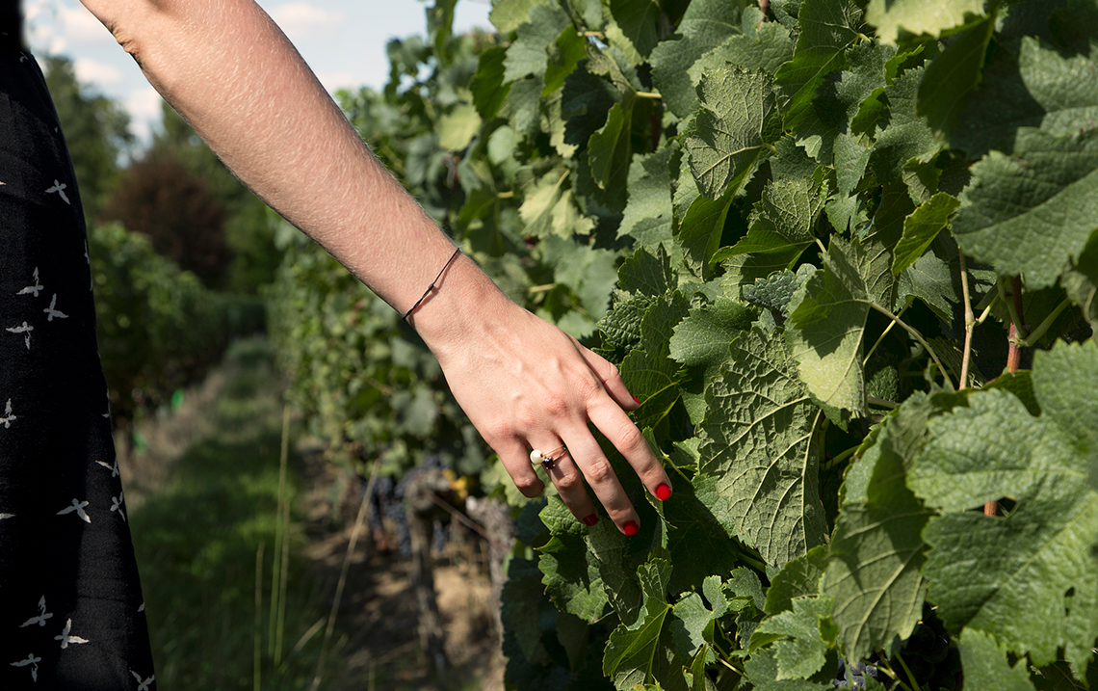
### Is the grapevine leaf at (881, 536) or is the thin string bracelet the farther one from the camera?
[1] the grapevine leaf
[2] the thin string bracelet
2

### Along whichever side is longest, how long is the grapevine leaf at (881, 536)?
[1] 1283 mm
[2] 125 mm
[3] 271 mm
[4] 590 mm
2

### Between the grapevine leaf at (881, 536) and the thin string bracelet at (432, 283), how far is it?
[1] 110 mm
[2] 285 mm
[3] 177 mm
2

